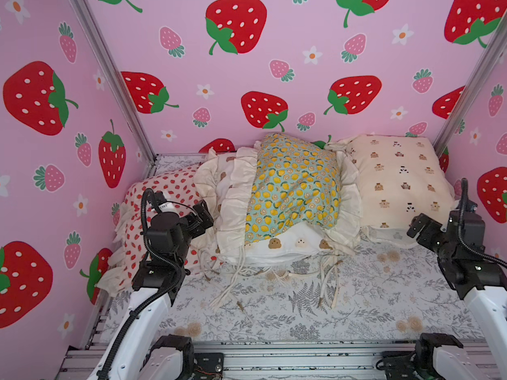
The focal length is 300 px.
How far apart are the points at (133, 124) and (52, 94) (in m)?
0.37
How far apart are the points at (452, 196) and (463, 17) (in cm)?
59.7
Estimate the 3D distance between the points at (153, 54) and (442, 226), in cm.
96.9
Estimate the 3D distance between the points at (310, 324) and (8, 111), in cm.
86.8
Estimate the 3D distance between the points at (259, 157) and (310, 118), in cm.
28.3
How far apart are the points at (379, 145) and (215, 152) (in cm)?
62.6
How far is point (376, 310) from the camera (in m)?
0.85
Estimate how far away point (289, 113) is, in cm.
115.2
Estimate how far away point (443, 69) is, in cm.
99.3
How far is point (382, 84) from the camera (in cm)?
104.4
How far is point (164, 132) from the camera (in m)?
1.18
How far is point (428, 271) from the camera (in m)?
0.92
